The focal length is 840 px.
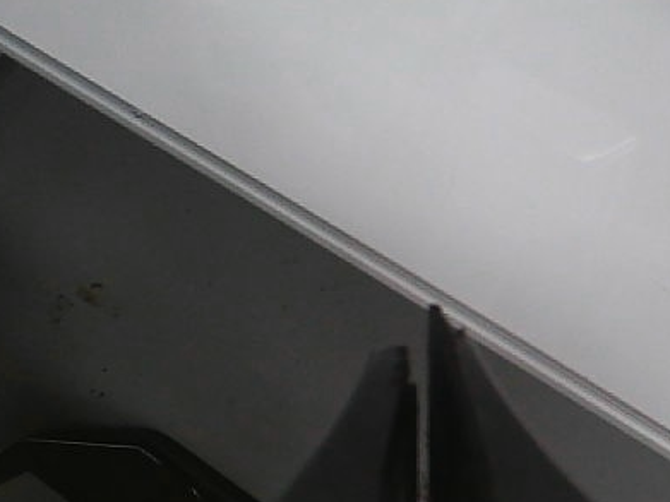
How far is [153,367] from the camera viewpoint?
41.70 inches

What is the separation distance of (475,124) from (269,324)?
71.8cm

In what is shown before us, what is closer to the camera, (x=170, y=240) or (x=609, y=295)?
(x=609, y=295)

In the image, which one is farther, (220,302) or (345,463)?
(220,302)

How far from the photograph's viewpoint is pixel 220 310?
1.080 meters

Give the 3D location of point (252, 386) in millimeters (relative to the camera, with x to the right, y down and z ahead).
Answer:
(-99, 165, 1071)

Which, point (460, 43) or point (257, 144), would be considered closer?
point (460, 43)

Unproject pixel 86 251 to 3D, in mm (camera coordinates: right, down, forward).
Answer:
(-306, -2, 1086)

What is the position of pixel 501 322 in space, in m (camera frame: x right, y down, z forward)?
(0.088, 0.038, 0.444)

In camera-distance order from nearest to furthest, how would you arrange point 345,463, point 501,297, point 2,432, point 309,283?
point 345,463, point 501,297, point 2,432, point 309,283

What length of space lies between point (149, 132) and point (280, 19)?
0.122 metres

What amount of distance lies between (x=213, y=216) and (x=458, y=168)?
0.715m

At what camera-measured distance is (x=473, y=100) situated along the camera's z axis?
0.387m

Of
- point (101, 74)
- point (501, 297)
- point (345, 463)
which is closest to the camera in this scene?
point (345, 463)

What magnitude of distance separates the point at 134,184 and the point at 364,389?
3.424 feet

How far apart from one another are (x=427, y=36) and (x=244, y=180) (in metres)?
0.158

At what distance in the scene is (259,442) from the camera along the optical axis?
106.4cm

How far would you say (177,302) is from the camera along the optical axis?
3.538ft

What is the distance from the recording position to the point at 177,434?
104.9 centimetres

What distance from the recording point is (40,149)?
1112 mm

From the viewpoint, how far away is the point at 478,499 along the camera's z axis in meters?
0.077

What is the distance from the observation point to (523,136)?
1.242 ft

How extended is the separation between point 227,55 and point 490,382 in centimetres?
39.1
